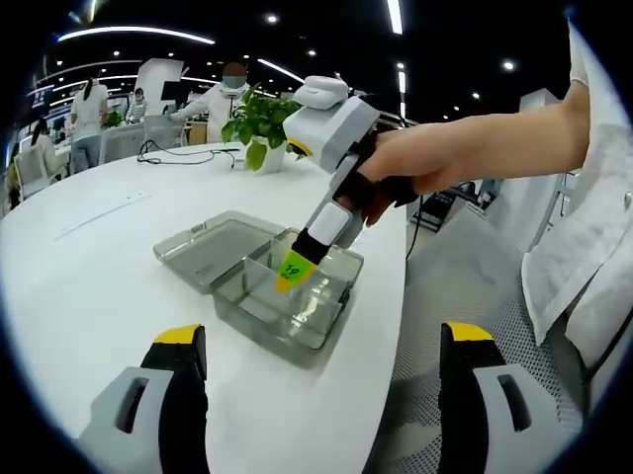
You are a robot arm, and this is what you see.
Can you tell how far the spot at [309, 263] is from the camera?
About 16.7 cm from the camera.
Which is closer: the spot at [408, 169], the spot at [444, 117]?
The spot at [408, 169] is closer to the camera.
Find the distance between the spot at [264, 268] and the camera.
It's roughly 20.1 cm from the lens.
For this image, determine the depth of the spot at [291, 382].
Its depth is about 14.8 cm.
the camera and the spot at [310, 65] less than 600 cm apart? Return a boolean.
True
I'd like the distance from the camera to the spot at [493, 263].
It's roughly 19.9 cm from the lens.
